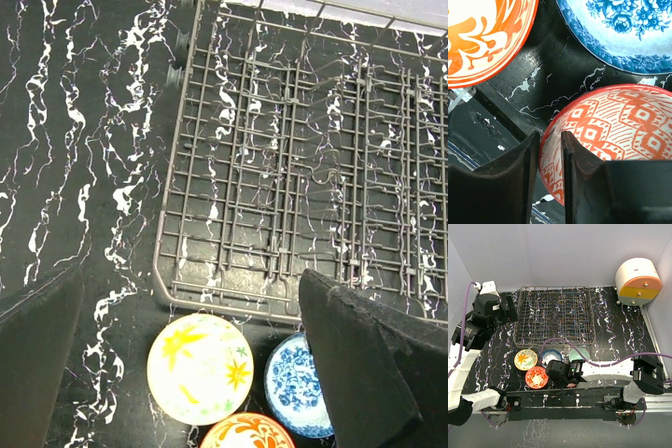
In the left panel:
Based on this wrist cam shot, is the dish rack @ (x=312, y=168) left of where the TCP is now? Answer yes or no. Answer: No.
